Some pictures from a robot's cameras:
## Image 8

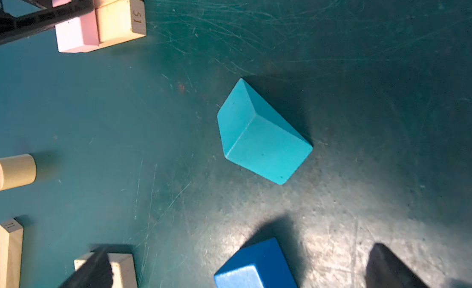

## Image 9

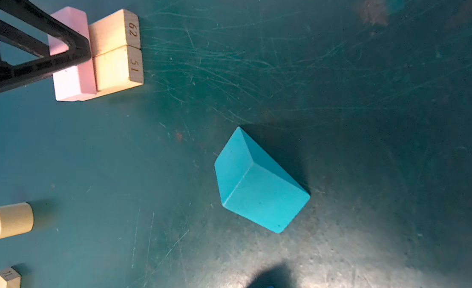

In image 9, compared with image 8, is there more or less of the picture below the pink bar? less
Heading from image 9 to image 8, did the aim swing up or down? down
